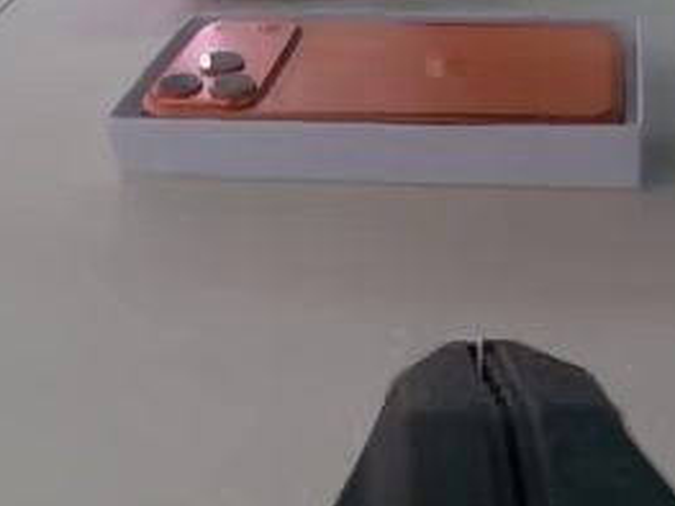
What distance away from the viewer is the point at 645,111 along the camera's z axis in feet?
1.141

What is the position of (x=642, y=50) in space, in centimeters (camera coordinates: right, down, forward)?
(11.7, -7.8, 38.3)

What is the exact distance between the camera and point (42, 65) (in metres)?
0.431

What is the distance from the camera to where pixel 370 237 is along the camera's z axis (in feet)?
1.006

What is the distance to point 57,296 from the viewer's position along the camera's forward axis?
0.975 feet

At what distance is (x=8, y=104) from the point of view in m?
0.405

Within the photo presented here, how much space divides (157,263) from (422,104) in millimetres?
94

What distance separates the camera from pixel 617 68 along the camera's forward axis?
12.51 inches

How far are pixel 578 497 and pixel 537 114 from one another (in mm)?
244

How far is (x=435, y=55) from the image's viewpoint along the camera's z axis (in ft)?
1.104

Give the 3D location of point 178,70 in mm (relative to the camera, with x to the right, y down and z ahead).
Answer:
(-53, -62, 347)

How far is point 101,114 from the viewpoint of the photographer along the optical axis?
0.391 metres

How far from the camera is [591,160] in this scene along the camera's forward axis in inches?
11.96

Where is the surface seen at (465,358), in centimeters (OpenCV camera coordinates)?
(1.1, 0.9, 8.7)
